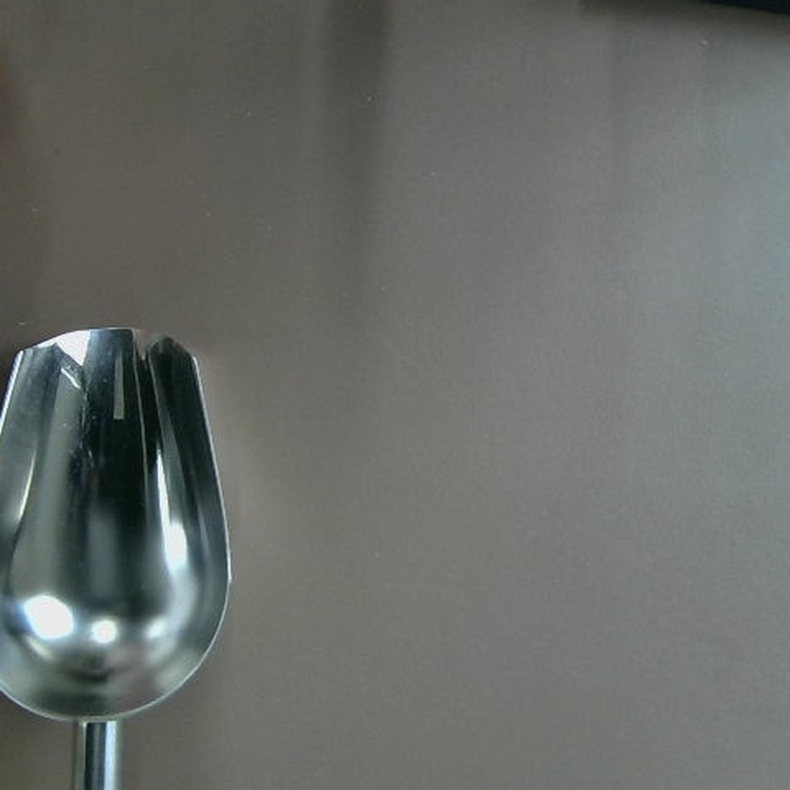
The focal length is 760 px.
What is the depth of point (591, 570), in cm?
32.6
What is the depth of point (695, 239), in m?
0.33
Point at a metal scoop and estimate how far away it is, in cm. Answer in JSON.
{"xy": [96, 571], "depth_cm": 29.1}
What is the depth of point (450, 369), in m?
0.32
